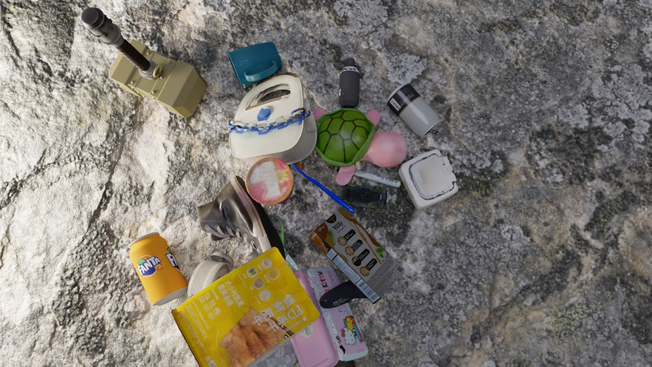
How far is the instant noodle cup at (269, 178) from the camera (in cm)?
98.6
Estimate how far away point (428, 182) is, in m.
0.947
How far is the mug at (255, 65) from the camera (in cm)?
103.4
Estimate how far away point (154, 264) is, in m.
0.951
